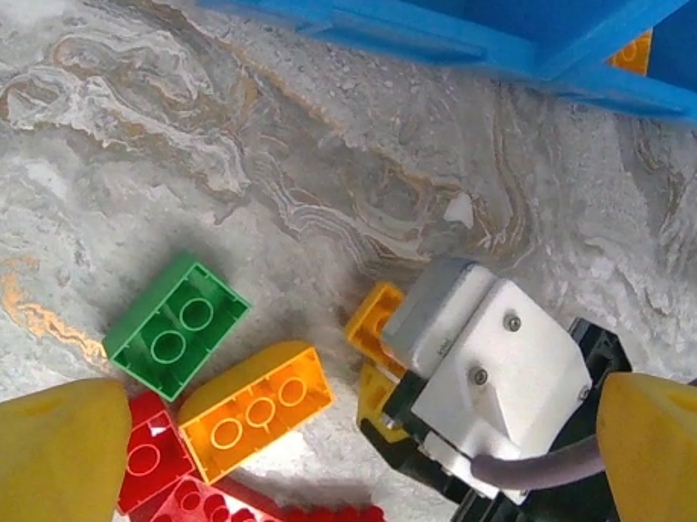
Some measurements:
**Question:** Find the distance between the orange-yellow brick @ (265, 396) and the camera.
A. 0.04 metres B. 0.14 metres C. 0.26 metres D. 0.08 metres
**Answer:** C

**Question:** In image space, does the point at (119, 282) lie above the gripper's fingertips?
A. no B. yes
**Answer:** B

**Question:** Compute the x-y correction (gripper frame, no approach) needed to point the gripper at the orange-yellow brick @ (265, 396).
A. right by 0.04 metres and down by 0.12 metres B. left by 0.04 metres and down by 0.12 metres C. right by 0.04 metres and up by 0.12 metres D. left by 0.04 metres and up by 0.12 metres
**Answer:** B

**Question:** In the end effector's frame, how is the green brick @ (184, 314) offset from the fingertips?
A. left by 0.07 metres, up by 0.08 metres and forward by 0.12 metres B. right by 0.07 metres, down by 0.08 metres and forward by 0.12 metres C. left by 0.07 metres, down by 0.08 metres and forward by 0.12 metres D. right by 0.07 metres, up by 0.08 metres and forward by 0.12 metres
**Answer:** C

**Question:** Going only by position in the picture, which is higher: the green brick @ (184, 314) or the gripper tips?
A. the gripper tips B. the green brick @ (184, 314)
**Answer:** B

